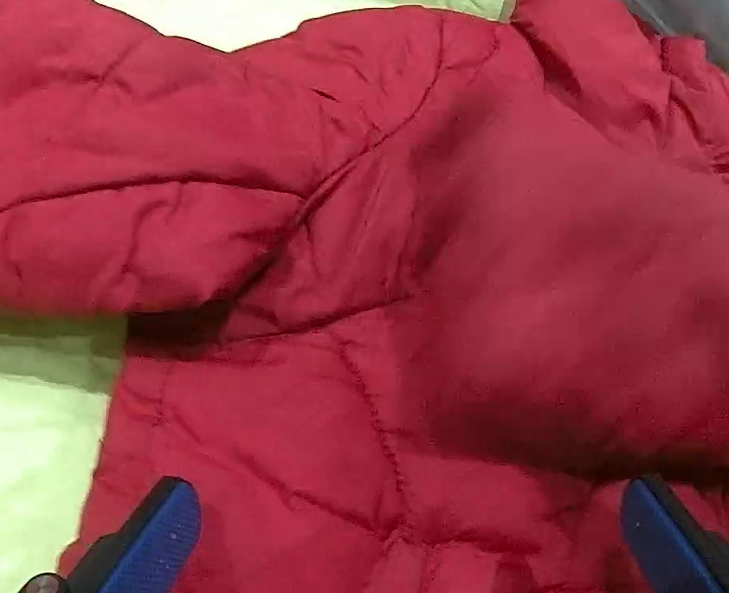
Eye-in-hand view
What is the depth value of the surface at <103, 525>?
11.4 centimetres
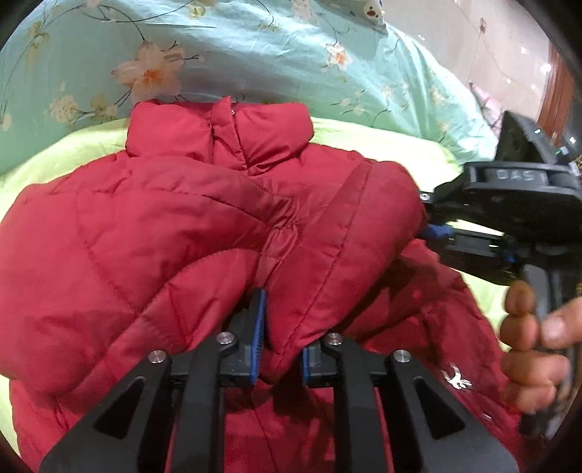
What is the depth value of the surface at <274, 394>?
11.8 centimetres
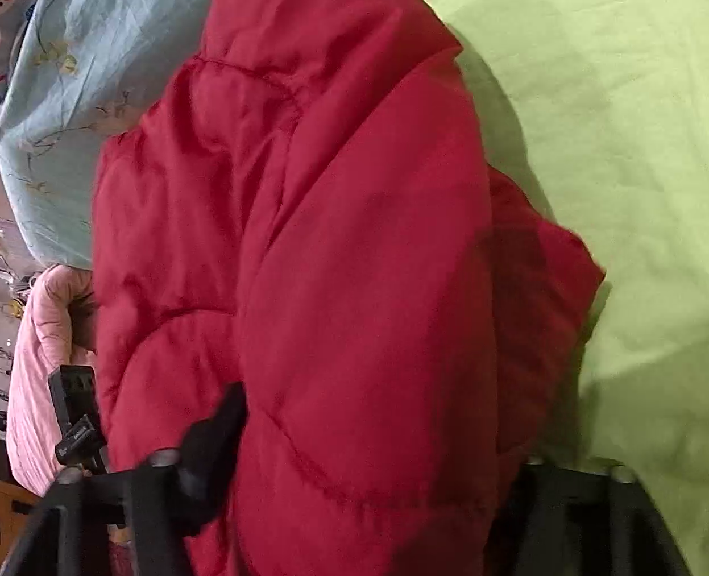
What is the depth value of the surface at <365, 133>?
7.6 centimetres
